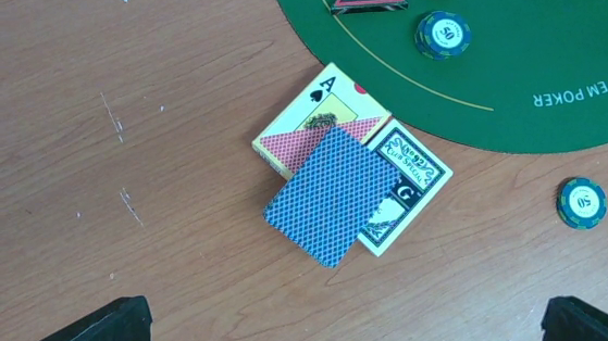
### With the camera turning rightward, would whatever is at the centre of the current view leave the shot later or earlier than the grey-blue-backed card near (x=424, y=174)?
earlier

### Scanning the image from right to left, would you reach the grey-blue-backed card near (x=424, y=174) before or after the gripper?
before

